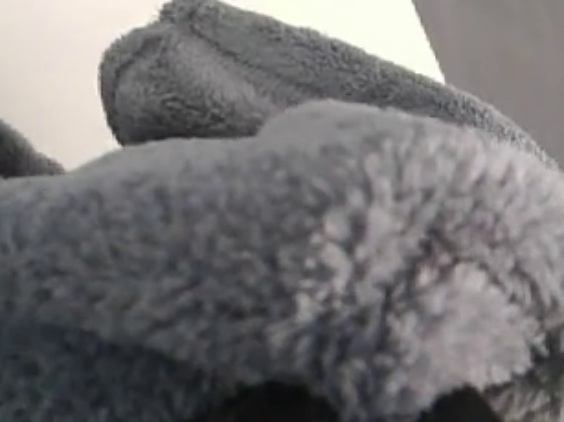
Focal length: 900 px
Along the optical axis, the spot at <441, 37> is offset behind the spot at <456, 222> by 1064 mm.
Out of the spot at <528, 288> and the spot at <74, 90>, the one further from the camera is the spot at <74, 90>.
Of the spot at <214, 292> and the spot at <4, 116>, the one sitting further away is the spot at <4, 116>.
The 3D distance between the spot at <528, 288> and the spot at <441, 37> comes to 1103 mm.
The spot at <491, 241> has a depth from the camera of 97 mm.
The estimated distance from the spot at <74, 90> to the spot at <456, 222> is 355 mm.
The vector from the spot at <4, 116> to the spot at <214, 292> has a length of 332 mm.
